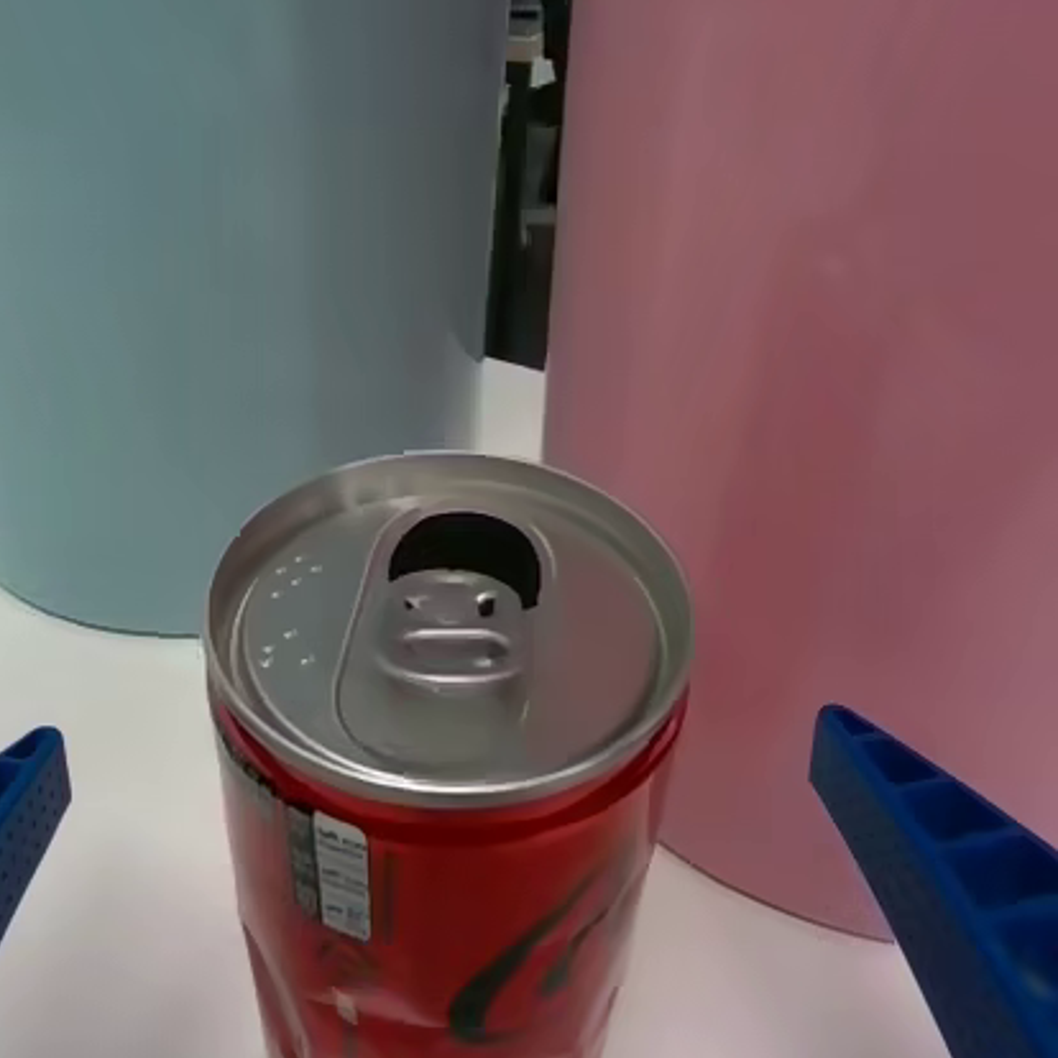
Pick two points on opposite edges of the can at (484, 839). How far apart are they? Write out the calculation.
Actual span ≈ 4.5 cm
Endpoints: (231, 839), (652, 839)
Span in pixels = 652 − 231 = 421 px
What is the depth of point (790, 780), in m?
0.169
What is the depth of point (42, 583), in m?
0.242
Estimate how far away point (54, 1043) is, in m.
0.165
